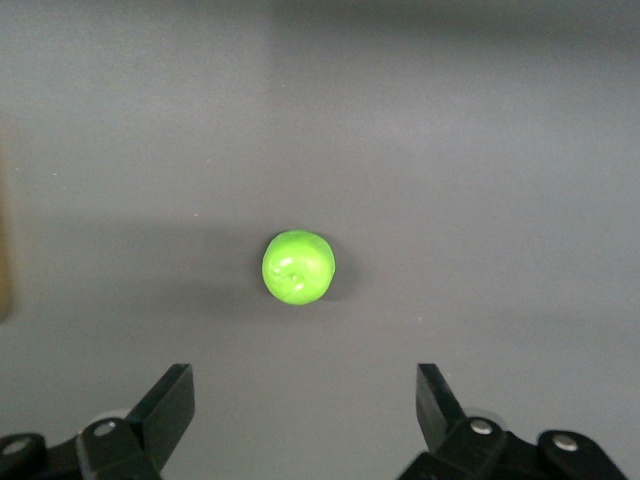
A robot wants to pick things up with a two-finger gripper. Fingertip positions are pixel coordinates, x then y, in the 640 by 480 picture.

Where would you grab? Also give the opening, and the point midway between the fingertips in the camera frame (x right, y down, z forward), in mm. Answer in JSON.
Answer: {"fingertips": [[258, 255], [339, 275]], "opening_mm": 90, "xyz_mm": [-26, 26, 420]}

